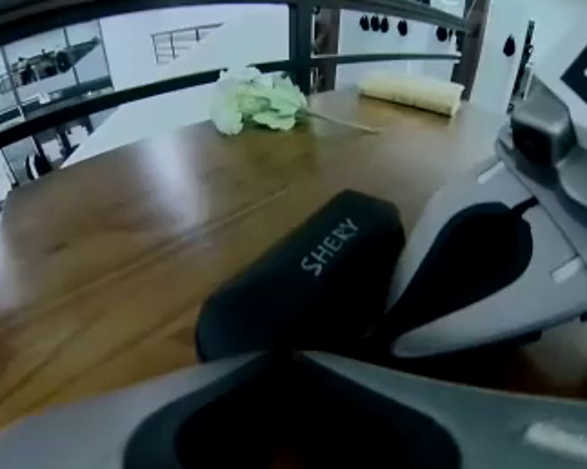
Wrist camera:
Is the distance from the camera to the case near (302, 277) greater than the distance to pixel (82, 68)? no
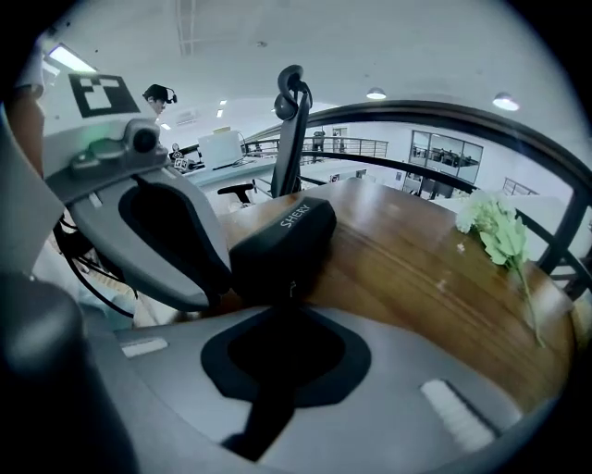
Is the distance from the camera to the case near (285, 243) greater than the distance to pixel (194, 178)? no
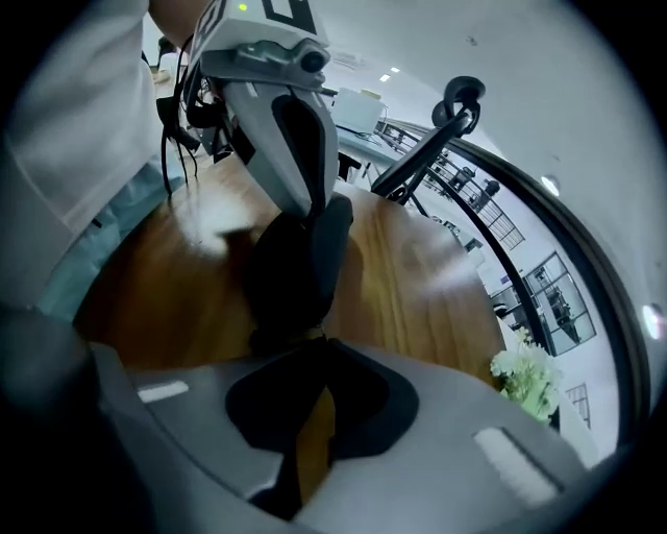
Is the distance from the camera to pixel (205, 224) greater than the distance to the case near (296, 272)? yes
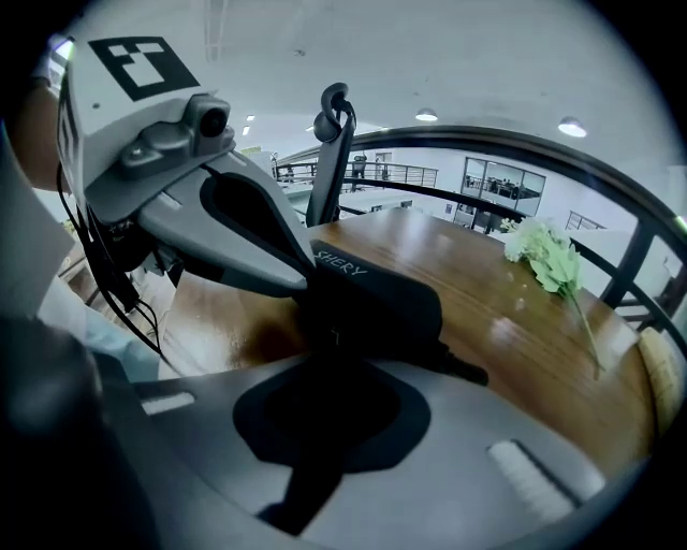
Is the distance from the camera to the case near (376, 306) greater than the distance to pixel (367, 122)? no
